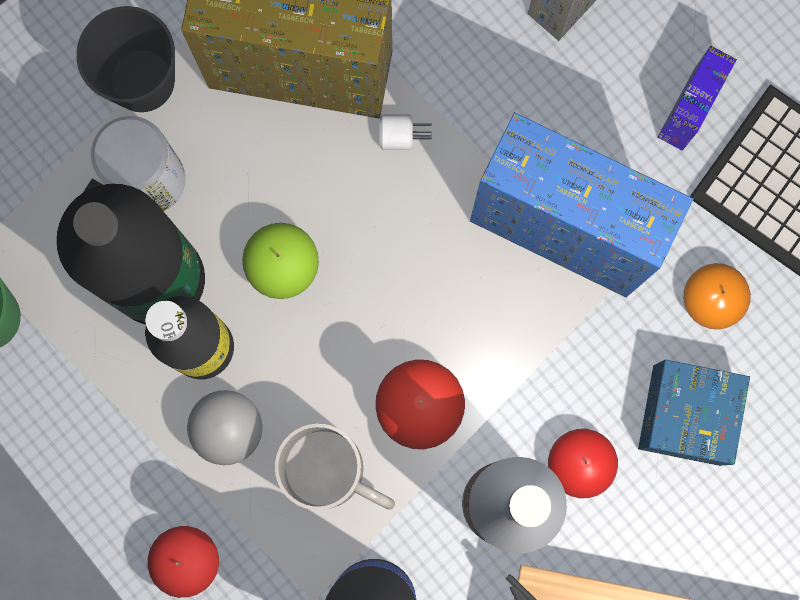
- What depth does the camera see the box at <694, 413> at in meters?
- 1.41 m.
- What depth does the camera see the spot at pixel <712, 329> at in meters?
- 1.48 m.
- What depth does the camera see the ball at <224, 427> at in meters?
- 1.41 m.
